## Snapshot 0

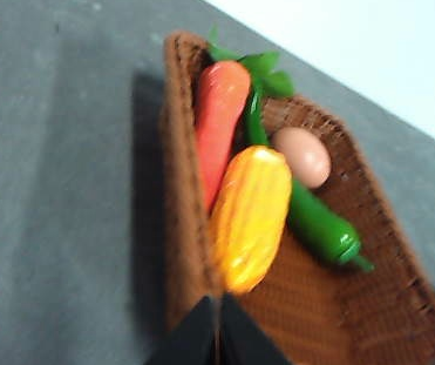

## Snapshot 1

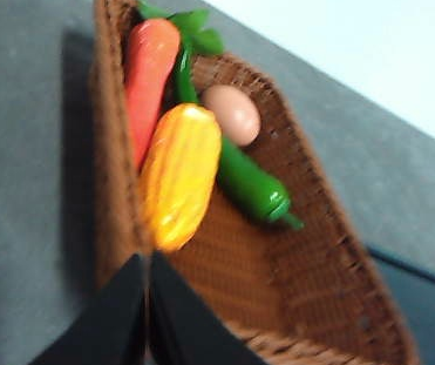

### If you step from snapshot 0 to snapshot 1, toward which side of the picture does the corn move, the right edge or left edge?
left edge

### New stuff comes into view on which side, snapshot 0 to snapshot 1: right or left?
right

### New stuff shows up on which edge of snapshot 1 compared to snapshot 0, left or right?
right

